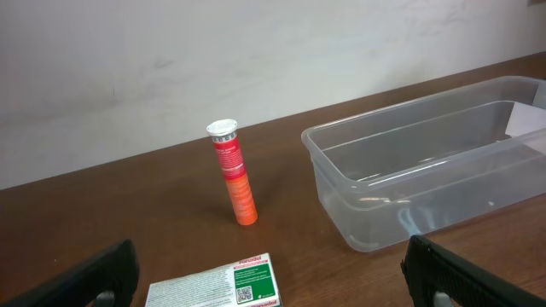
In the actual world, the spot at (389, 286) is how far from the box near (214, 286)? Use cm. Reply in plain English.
Close to 16 cm.
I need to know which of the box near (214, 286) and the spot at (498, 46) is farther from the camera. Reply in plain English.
The farther one is the spot at (498, 46).
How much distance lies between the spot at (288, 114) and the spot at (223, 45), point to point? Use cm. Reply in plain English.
Estimated: 21 cm.
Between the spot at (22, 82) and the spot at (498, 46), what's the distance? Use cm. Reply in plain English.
Roughly 108 cm.
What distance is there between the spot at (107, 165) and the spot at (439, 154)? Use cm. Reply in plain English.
Looks like 63 cm.
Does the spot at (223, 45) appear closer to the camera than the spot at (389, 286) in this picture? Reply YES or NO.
NO
